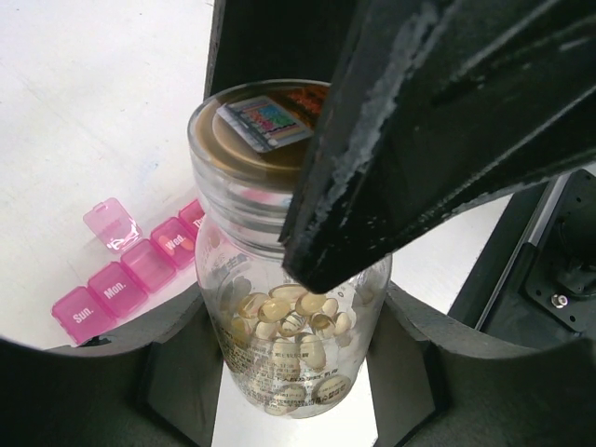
How far does the camera sit from point (99, 89) (millimeters)? Roughly is fine.
~357 mm

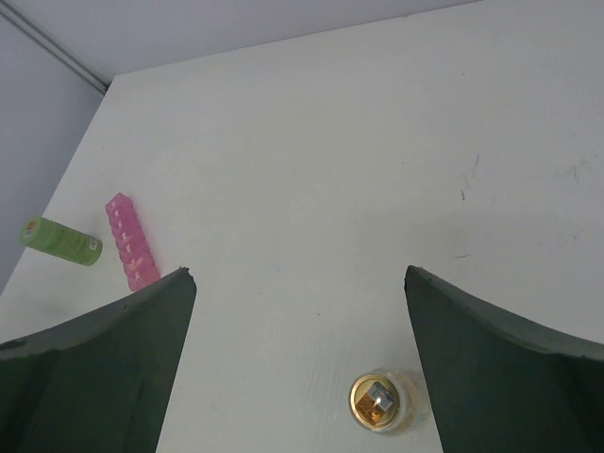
How far does the camera sit from point (485, 365) (millimeters)? Roughly is fine.
~84 mm

